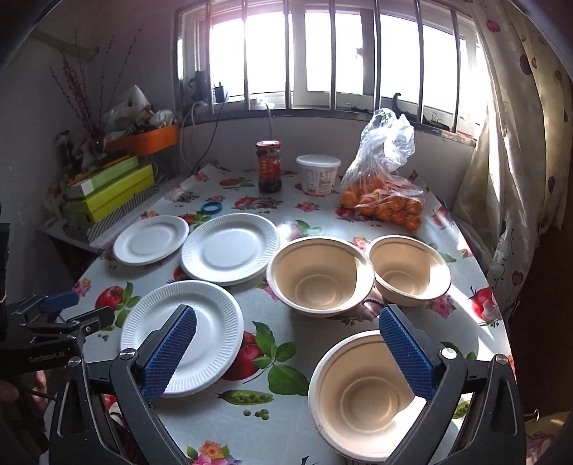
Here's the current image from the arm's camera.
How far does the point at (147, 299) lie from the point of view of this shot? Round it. Estimated at 27 cm.
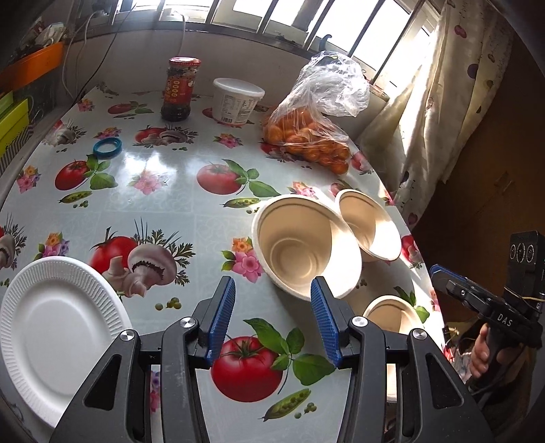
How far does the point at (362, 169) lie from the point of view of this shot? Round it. Estimated at 48 cm.
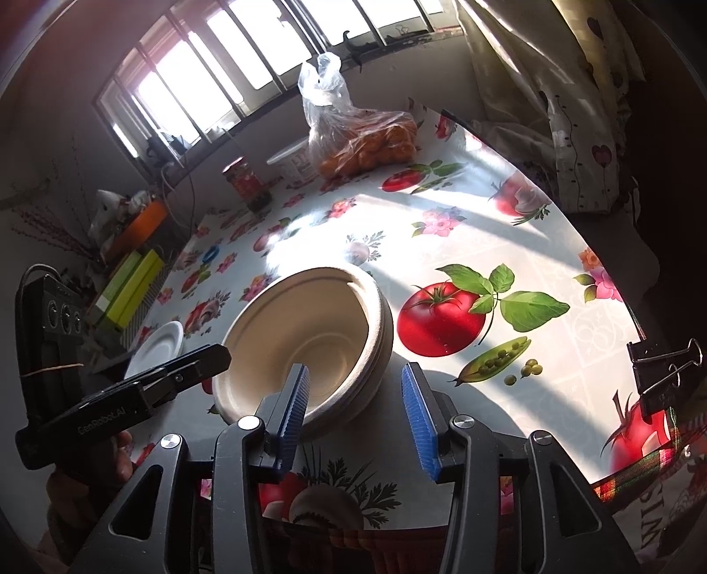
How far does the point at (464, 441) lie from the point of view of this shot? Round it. Estimated at 7 cm.
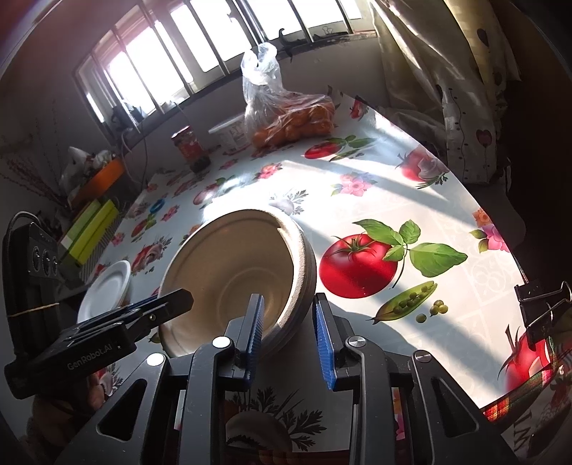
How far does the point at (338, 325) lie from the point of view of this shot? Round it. Estimated at 9 cm.
